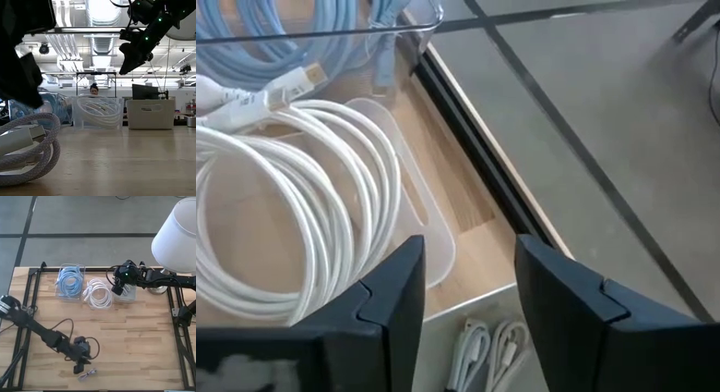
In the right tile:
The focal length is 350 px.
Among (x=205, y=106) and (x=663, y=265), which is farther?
(x=663, y=265)

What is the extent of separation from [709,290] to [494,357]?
170.1 cm

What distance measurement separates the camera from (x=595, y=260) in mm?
1436

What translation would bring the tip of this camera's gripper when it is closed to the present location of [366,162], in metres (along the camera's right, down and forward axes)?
(-0.068, -0.041, 0.130)

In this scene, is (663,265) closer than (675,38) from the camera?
Yes

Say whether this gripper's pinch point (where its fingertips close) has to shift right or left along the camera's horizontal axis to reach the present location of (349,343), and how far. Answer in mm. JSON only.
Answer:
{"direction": "left", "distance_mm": 20}

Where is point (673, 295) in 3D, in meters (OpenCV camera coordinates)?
(0.884, 0.410, 1.481)

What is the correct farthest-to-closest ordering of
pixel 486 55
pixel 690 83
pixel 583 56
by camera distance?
pixel 690 83
pixel 583 56
pixel 486 55

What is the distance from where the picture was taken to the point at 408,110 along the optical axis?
35.6 centimetres

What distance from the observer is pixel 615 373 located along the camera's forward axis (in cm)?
6.3

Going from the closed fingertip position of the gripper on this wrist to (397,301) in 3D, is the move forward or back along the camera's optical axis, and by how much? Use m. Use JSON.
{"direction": "back", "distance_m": 0.043}

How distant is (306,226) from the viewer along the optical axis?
18.7 cm

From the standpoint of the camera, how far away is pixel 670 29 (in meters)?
2.52

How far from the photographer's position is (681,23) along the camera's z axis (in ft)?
8.58

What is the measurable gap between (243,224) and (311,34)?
147mm

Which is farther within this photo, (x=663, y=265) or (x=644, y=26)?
(x=644, y=26)

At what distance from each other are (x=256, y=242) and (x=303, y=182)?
0.09m

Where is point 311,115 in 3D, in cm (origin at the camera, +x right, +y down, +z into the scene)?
(-9.1, -5.0, 21.8)

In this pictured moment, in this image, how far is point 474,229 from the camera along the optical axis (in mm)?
318

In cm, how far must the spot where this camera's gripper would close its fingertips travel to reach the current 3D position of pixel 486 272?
20.0

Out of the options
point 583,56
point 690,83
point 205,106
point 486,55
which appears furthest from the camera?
point 690,83

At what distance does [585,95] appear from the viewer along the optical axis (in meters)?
1.89

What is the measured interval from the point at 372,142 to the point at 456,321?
0.472 feet

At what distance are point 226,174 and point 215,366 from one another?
28.4cm

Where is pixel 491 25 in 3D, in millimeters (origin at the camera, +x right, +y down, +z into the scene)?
(178, -921, 1910)

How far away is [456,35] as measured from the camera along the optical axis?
5.837 feet

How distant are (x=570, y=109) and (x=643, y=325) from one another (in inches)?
73.94
